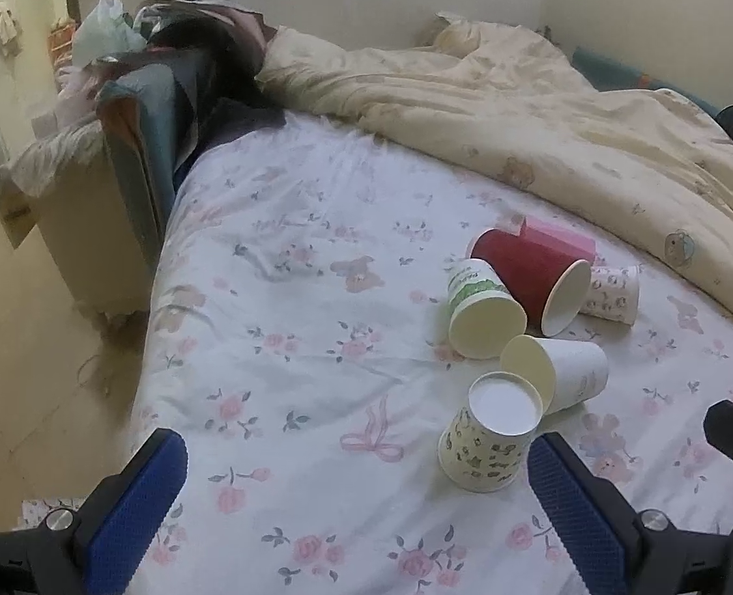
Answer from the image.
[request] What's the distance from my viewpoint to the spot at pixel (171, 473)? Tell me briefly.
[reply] Its depth is about 3.7 in.
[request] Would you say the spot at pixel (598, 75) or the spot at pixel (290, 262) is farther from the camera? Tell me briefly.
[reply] The spot at pixel (598, 75) is the more distant one.
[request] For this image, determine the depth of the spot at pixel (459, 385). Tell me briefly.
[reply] Close to 13.4 in.
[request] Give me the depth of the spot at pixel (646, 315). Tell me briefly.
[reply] Roughly 15.8 in.
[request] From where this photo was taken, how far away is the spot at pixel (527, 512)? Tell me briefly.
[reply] Approximately 9.7 in.
